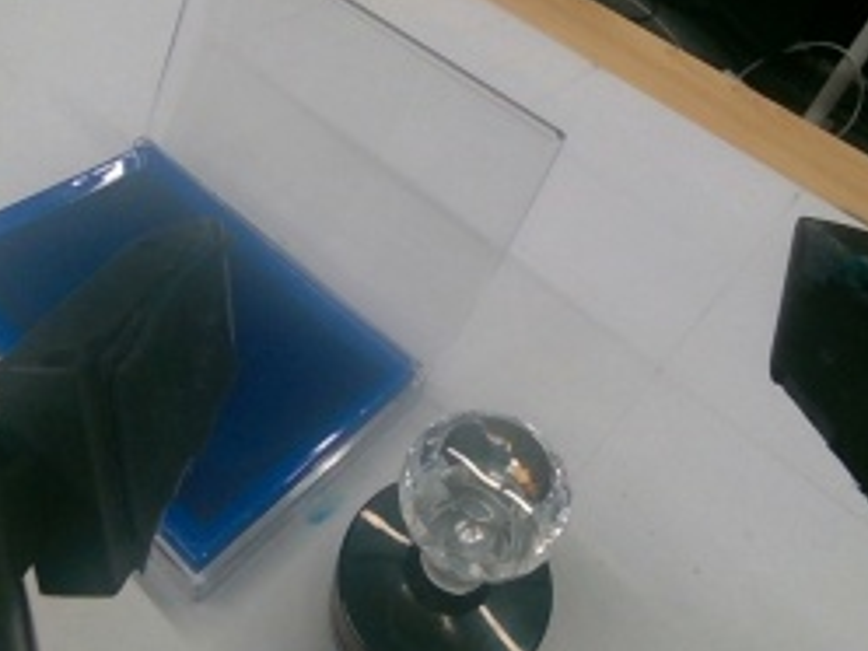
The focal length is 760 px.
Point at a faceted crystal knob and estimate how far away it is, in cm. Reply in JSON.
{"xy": [484, 484], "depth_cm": 14.5}
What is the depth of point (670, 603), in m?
0.210
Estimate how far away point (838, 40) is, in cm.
153.2
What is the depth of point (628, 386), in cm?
25.9
